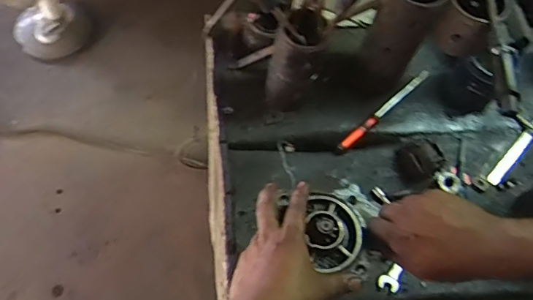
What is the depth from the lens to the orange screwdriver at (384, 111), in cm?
85.4
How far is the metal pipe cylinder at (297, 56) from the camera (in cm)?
77.9
